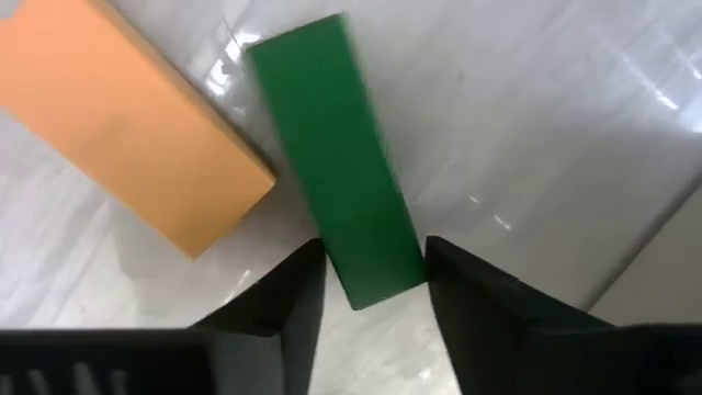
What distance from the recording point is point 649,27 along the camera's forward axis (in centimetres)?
9.7

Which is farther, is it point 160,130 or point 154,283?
point 154,283

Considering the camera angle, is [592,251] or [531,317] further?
[592,251]

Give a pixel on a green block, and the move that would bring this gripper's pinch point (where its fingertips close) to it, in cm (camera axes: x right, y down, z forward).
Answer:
(335,155), offset (-1.4, -2.8, -2.0)

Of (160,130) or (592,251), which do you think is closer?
(160,130)

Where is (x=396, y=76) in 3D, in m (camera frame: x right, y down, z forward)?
(0.012, -0.030, 0.089)

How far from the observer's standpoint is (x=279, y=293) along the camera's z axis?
7.1 centimetres

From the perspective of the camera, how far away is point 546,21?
9.1 cm

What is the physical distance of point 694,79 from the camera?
103 millimetres

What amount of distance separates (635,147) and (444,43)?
6.9 cm

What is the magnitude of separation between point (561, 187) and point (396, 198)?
51 mm

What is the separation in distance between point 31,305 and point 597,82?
0.539 ft

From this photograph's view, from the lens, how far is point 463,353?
0.269 ft

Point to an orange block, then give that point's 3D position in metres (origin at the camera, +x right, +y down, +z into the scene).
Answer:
(122, 136), at (-0.049, -0.013, 0.076)

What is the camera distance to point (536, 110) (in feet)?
0.320

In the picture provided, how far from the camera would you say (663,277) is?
0.111 meters

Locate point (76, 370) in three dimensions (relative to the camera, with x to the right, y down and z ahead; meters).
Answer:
(-0.027, 0.018, 0.036)

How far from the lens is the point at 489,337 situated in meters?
0.070
